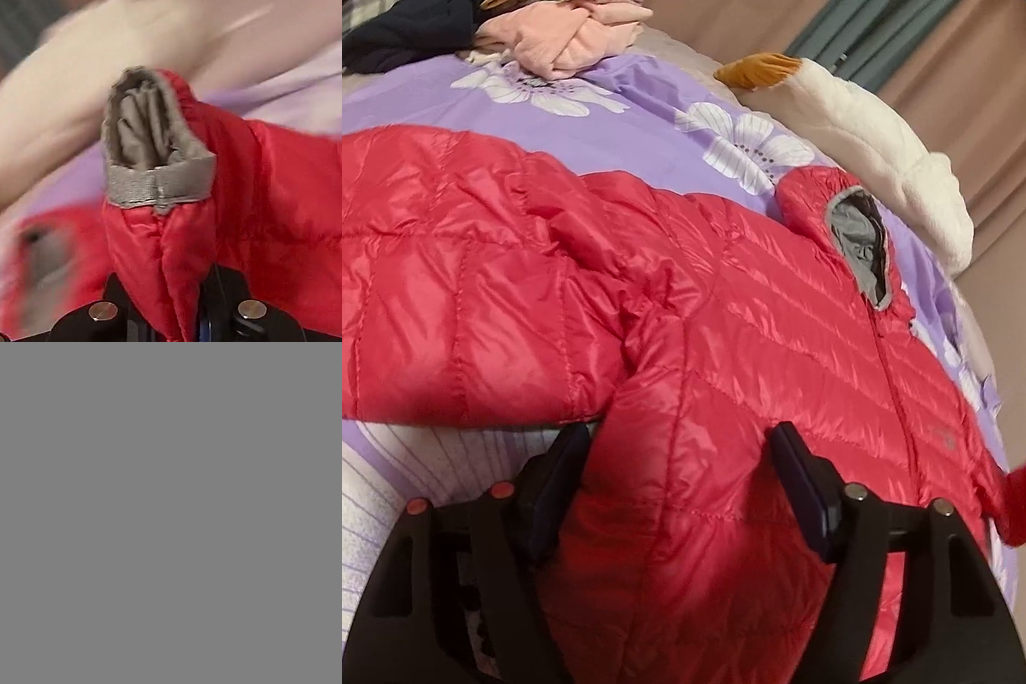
Operator: Which lies at the greater depth: the point at [12, 32] or the point at [141, 330]?
Robot: point at [12, 32]
Operator: Which lies at the greater depth: the sleeve near [167, 232] or the point at [95, 38]?
Robot: point at [95, 38]
Operator: Which lies at the greater depth: the point at [37, 269] or the point at [59, 138]?
Robot: point at [59, 138]
Operator: Which lies at the greater depth: the point at [41, 140] or the point at [274, 316]?
Robot: point at [41, 140]
